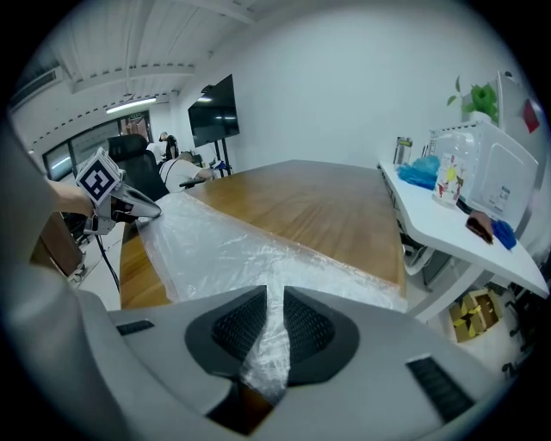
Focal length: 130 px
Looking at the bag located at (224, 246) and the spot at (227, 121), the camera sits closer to the bag located at (224, 246).
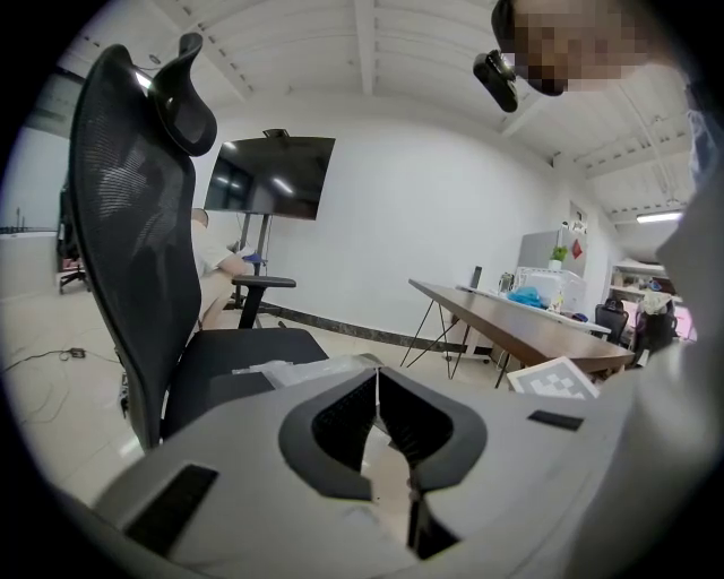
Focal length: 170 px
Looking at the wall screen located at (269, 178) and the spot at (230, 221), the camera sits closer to the wall screen located at (269, 178).
